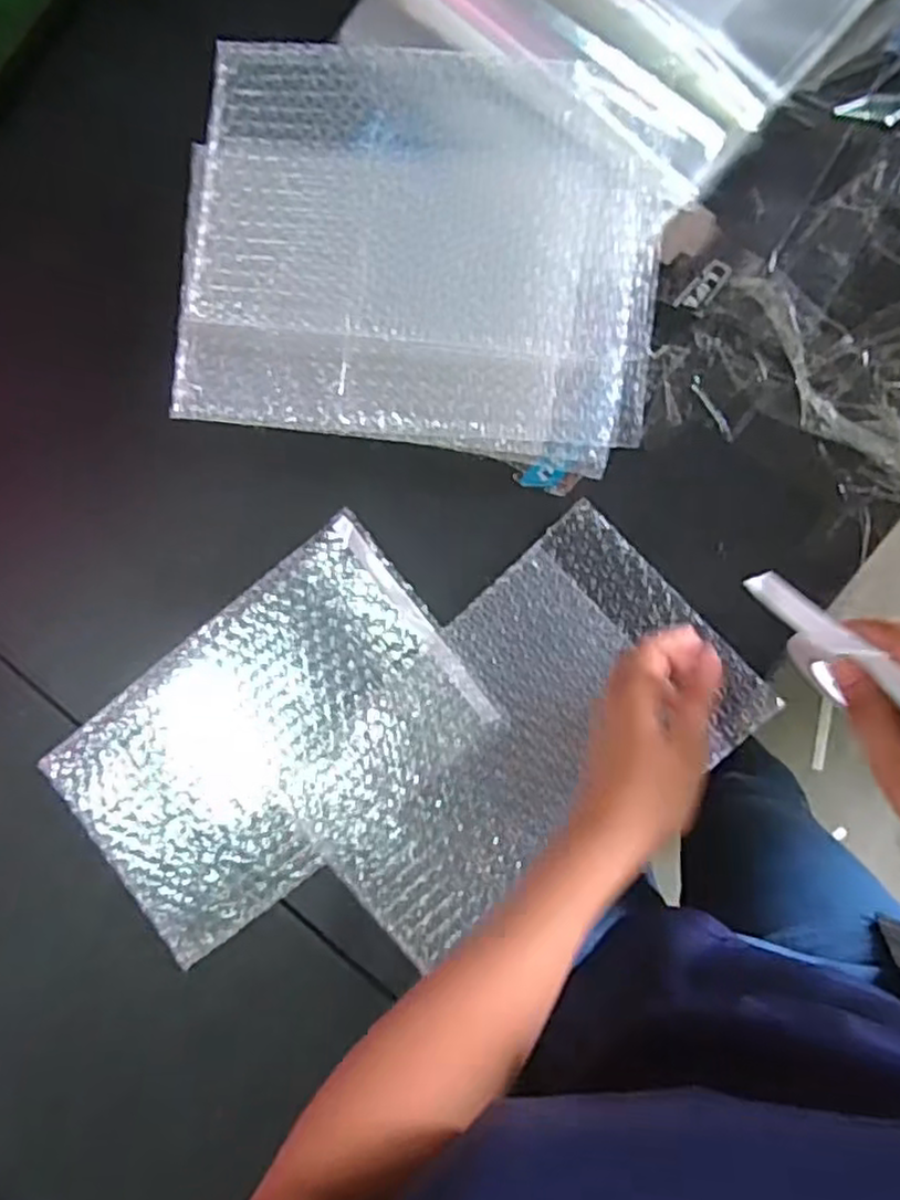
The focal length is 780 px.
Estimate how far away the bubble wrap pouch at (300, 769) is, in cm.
55.1
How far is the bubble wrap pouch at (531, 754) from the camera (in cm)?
52.3
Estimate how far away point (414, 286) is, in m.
0.495
